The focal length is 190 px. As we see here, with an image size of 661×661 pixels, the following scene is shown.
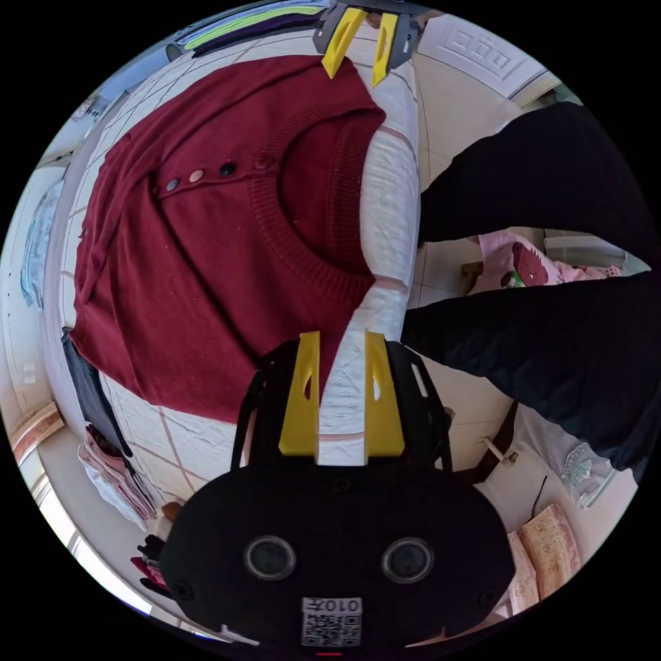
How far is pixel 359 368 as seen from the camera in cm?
20.5

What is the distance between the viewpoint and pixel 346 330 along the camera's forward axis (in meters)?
0.191
